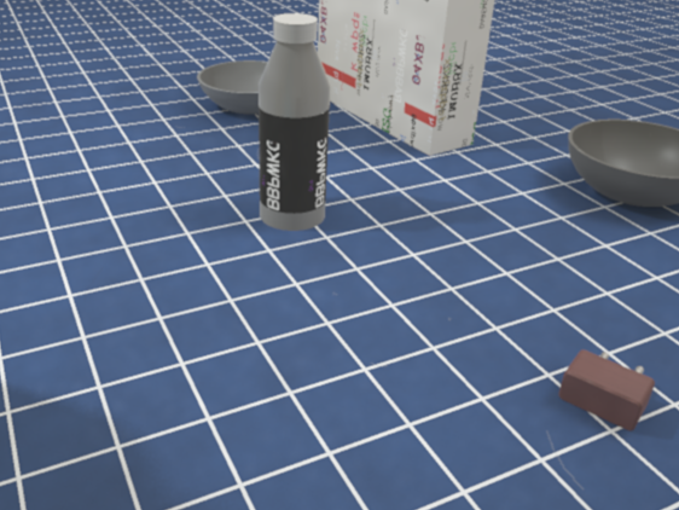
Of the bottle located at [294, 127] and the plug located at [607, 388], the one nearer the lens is the plug.
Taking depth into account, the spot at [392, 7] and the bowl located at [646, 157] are 11 inches apart.
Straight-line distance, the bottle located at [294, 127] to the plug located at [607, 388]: 10 inches.
